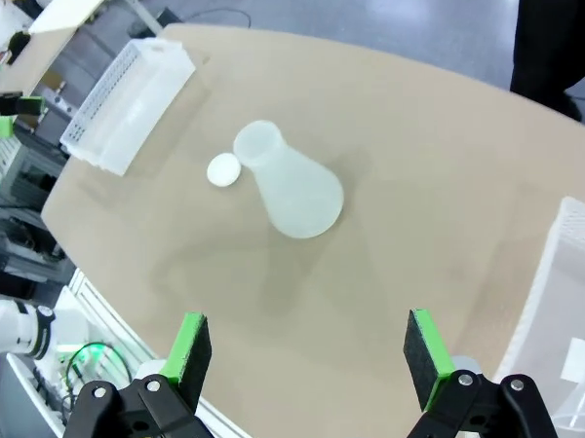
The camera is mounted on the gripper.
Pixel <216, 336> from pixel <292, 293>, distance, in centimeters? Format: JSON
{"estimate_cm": 12.2}
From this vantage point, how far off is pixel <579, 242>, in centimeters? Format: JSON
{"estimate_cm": 33.0}
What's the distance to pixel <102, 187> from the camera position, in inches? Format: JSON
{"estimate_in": 25.4}
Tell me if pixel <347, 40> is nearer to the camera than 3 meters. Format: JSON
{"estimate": true}
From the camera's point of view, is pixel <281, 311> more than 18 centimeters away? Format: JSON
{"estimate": true}
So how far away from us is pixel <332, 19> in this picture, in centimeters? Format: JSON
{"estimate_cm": 181.1}
